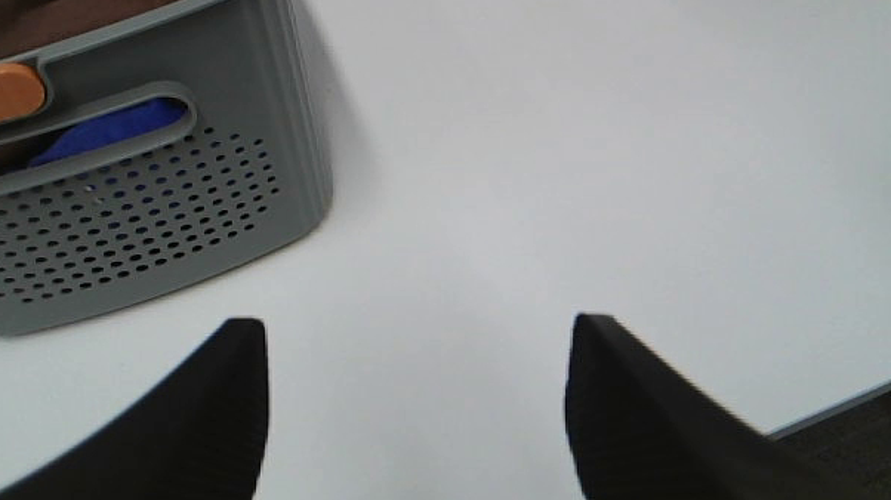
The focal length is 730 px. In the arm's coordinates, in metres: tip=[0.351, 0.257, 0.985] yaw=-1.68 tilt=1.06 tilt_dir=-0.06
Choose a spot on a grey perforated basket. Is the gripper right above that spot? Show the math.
Grey perforated basket: pixel (165, 222)
Going straight down, the gripper lands: below the image
Offset right in the image ≈ -0.145 m
Offset up in the image ≈ 0.177 m
Image right, in the arm's axes = (cos(yaw), sin(yaw)) = (cos(-1.68), sin(-1.68)) = (-0.109, -0.994)
Image up, in the arm's axes = (-sin(yaw), cos(yaw)) = (0.994, -0.109)
Move = offset right × image right + offset up × image up = -0.145 × (-0.109, -0.994) + 0.177 × (0.994, -0.109) = (0.192, 0.125) m
New position = tip + move = (0.351, 0.257) + (0.192, 0.125) = (0.543, 0.382) m
Length of the move = √(0.192² + 0.125²) = 0.229 m
Lined up (within 0.02 m)? 0.229 ≥ 0.02, so no
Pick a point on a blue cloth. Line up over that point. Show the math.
Blue cloth: pixel (114, 127)
Going straight down, the gripper lands: below the image
Offset right in the image ≈ -0.148 m
Offset up in the image ≈ 0.183 m
Image right, in the arm's axes = (cos(yaw), sin(yaw)) = (cos(-1.68), sin(-1.68)) = (-0.109, -0.994)
Image up, in the arm's axes = (-sin(yaw), cos(yaw)) = (0.994, -0.109)
Move = offset right × image right + offset up × image up = -0.148 × (-0.109, -0.994) + 0.183 × (0.994, -0.109) = (0.198, 0.127) m
New position = tip + move = (0.351, 0.257) + (0.198, 0.127) = (0.549, 0.384) m
Length of the move = √(0.198² + 0.127²) = 0.235 m
Lined up before moving (within 0.02 m)? 0.235 ≥ 0.02, so no
